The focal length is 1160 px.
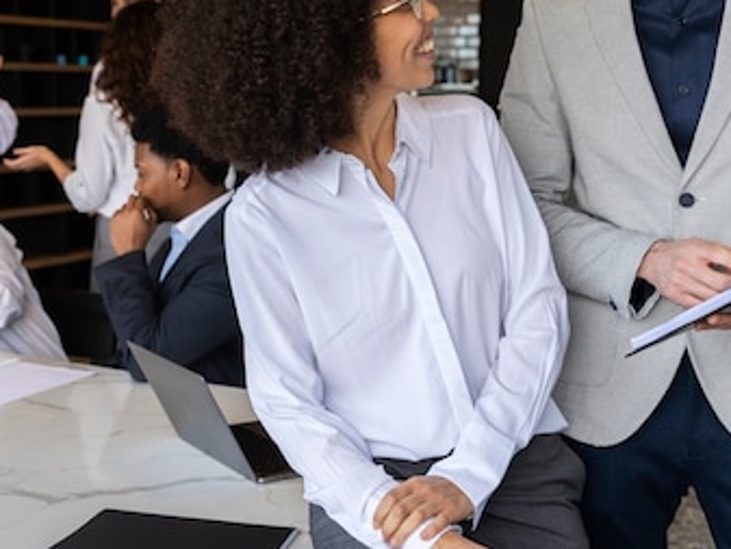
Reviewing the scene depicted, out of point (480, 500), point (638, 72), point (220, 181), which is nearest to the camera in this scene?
point (480, 500)

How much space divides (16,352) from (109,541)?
1.52 meters

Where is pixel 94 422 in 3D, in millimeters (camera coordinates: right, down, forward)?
(-486, 263, 2102)

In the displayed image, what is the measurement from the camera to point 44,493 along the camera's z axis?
1744 millimetres

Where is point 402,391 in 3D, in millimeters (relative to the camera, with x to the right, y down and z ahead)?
(46, 145, 1451)

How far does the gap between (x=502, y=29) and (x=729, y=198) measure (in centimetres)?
940

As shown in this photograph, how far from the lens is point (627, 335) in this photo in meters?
1.66

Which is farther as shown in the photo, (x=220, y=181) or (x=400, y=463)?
(x=220, y=181)

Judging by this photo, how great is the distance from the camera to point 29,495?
1736mm

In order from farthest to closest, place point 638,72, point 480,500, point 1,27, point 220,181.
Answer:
point 1,27 > point 220,181 > point 638,72 > point 480,500

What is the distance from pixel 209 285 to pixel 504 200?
87 centimetres

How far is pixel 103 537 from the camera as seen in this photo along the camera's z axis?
1.52 metres

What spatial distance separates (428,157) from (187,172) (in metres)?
1.09

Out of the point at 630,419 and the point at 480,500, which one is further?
the point at 630,419

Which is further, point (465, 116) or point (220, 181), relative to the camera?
point (220, 181)

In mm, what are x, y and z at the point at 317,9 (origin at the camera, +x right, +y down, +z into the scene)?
(-60, -330, 1429)

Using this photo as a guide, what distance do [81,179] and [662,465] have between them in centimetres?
285

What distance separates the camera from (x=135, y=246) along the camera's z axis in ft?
8.32

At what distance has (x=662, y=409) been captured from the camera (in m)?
1.66

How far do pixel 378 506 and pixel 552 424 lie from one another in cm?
35

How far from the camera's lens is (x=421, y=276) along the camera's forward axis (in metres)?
1.43

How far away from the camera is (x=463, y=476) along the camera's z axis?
1.37 metres

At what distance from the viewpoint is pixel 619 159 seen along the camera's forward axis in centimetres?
165
